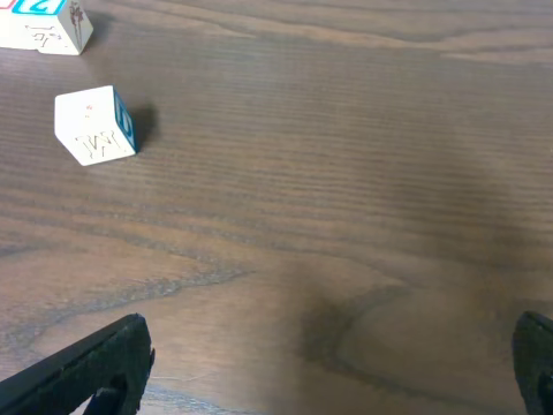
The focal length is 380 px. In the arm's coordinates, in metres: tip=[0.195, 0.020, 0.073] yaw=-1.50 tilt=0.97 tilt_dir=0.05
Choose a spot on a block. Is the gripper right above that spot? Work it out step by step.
Block: at (95, 127)
Where the gripper would land: (319, 380)
Gap right in the picture: about -0.121 m
Gap up in the picture: about 0.116 m
Picture right, in the arm's axes = (cos(yaw), sin(yaw)) = (cos(-1.50), sin(-1.50)) = (0.071, -0.997)
Picture up, in the arm's axes = (-sin(yaw), cos(yaw)) = (0.997, 0.071)
Move = gap right * picture right + gap up * picture up = -0.121 * (0.071, -0.997) + 0.116 * (0.997, 0.071) = (0.107, 0.129) m
Goal = tip + move = (0.195, 0.020) + (0.107, 0.129) = (0.302, 0.149) m
Distance to move = sqrt(0.107^2 + 0.129^2) = 0.168 m
Lined up (within 0.02 m)? 0.168 >= 0.02, so no
